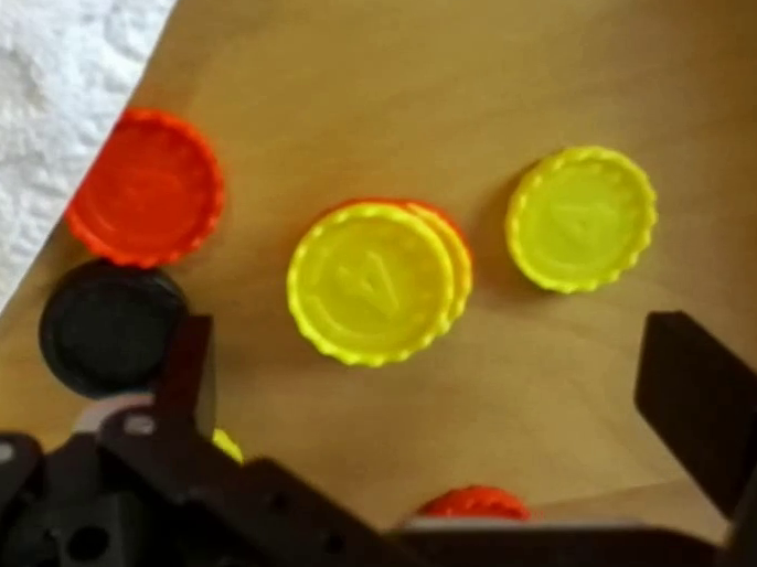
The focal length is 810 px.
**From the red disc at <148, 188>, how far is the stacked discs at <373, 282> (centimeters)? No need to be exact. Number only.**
5

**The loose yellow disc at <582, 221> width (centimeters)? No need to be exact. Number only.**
3

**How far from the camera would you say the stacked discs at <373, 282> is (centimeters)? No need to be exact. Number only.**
16

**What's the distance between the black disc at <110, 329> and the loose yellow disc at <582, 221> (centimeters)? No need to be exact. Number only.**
10

